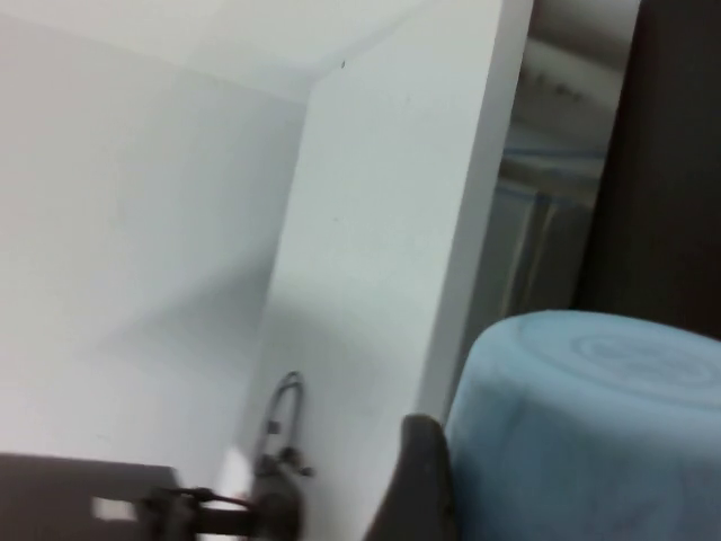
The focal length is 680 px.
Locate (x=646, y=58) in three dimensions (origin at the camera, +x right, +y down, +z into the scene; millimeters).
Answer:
(248, -186, 578)

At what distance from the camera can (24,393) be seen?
125.6 centimetres

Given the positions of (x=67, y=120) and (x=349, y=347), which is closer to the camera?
(x=349, y=347)

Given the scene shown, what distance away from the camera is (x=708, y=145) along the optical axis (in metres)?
0.506

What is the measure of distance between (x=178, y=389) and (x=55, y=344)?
242 millimetres

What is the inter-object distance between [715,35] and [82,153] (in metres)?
1.027

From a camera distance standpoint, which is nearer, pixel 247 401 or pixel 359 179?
pixel 359 179

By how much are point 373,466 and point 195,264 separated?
0.731m

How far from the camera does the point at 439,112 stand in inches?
28.64

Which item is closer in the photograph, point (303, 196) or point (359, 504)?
point (359, 504)

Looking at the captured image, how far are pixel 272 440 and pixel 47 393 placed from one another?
0.515m

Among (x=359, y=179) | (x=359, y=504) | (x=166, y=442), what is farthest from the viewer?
(x=166, y=442)

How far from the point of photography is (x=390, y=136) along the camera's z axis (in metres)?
0.830

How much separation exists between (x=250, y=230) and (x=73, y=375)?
427 mm

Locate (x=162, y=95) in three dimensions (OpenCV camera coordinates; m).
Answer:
(-0.343, -0.333, 1.243)

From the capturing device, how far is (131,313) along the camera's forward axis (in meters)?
1.293

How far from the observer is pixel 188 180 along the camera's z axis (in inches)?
50.64

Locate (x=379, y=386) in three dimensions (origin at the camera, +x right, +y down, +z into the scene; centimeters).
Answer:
(2.9, 11.5, 72.3)

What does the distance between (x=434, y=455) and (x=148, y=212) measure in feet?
4.079

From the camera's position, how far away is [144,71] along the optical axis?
122.6 cm

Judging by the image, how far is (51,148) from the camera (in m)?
1.196

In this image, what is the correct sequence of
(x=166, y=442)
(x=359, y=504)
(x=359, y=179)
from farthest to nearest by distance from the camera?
(x=166, y=442) → (x=359, y=179) → (x=359, y=504)

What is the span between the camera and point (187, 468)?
139.0 cm
